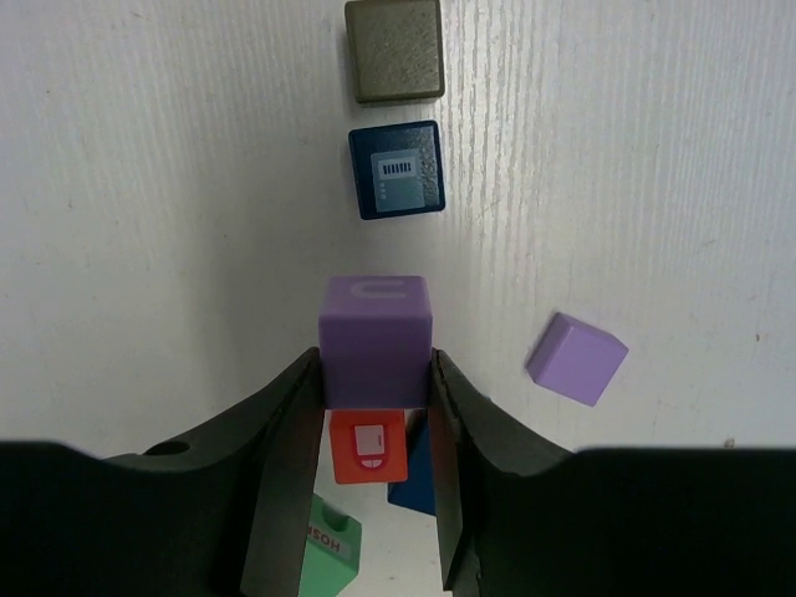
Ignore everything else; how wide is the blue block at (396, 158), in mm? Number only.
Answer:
29
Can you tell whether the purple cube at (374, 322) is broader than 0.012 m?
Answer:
yes
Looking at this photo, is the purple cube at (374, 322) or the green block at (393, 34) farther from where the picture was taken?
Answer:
green block
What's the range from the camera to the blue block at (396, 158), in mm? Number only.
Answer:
160
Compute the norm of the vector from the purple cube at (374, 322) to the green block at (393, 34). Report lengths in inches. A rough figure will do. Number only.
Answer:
4
